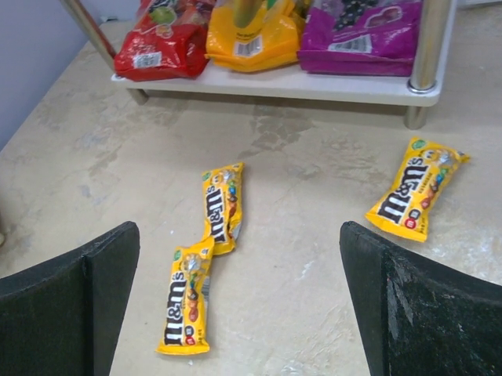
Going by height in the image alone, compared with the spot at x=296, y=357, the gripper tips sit higher.
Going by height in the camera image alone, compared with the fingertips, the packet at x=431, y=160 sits higher.
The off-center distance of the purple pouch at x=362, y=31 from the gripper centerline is 14 cm to the right.
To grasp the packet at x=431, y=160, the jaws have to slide right.
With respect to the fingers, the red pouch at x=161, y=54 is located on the left.
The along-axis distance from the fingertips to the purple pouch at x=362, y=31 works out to 30 cm.
